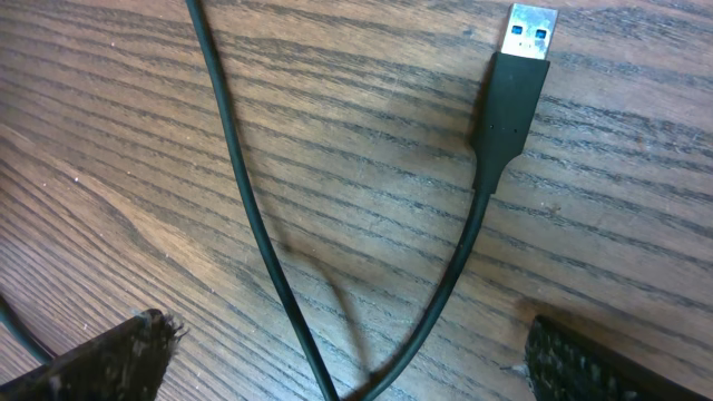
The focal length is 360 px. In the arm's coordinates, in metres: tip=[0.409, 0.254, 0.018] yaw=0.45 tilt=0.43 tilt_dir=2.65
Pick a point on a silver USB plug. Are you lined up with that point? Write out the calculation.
Silver USB plug: pixel (533, 20)
Going straight down, the gripper lands at: (372, 299)
Gap right in the picture: about 0.043 m
Gap up in the picture: about 0.082 m
Picture right, in the arm's axes = (cos(yaw), sin(yaw)) = (cos(0.45), sin(0.45)) = (0.900, 0.435)
Picture up, in the arm's axes = (-sin(yaw), cos(yaw)) = (-0.435, 0.900)
Move = gap right * picture right + gap up * picture up = 0.043 * (0.900, 0.435) + 0.082 * (-0.435, 0.900) = (0.003, 0.093) m
Goal = tip + move = (0.409, 0.254) + (0.003, 0.093) = (0.412, 0.347) m
Distance to move = sqrt(0.003^2 + 0.093^2) = 0.093 m
Lined up (within 0.02 m)? 0.093 >= 0.02, so no
